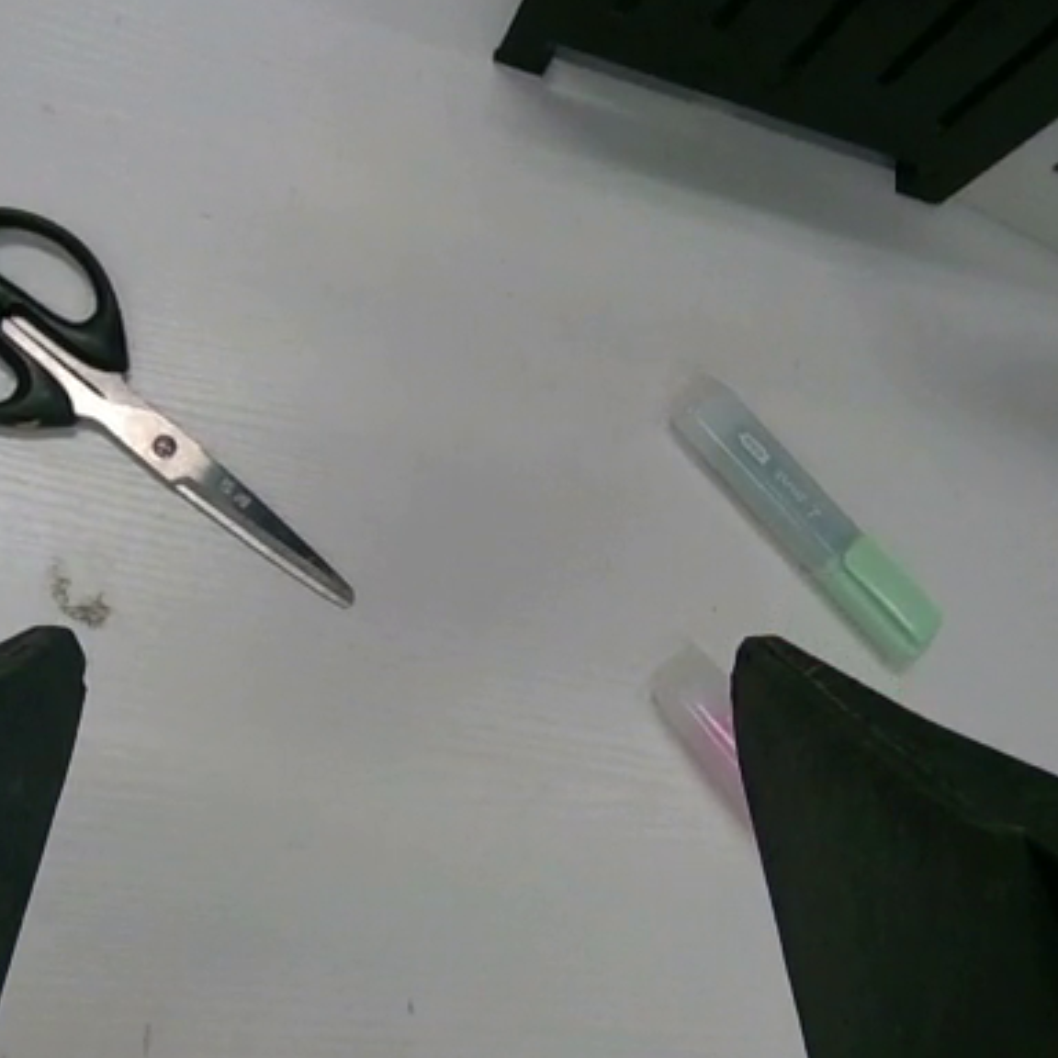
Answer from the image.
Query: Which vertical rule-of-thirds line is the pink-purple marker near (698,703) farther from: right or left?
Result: Left
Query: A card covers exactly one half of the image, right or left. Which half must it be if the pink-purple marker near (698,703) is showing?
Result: Left
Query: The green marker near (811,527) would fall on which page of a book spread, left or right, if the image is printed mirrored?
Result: Left
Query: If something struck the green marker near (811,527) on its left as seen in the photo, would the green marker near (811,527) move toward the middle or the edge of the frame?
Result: The edge
